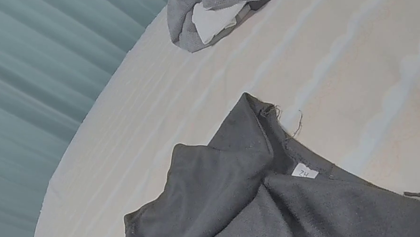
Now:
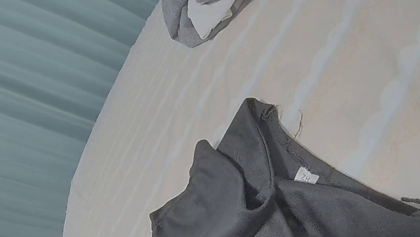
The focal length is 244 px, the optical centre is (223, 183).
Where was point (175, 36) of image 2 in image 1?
[176, 40]
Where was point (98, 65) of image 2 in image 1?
[92, 67]
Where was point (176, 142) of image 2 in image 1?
[166, 141]
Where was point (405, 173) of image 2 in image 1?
[406, 169]
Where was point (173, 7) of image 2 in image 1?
[178, 11]
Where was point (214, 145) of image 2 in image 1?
[206, 142]
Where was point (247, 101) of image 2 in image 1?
[246, 95]
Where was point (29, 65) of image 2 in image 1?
[23, 57]
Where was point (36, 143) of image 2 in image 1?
[18, 137]
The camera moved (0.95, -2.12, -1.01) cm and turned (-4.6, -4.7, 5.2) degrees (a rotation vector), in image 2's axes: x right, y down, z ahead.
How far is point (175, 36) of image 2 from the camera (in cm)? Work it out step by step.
Same point in image 1: (176, 40)
Lens distortion: too large to triangulate
Depth by eye ≈ 45.3 cm
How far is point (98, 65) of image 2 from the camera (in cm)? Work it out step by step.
Same point in image 1: (92, 67)
Lens distortion: too large to triangulate
Depth by eye ≈ 136.2 cm
